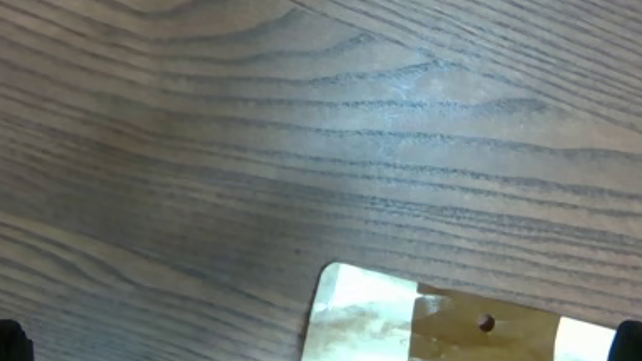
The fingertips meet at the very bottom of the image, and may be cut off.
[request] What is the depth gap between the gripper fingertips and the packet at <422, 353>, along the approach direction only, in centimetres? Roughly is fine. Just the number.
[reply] 11
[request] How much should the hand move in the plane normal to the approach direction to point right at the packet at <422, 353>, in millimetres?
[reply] right by 50 and down by 115
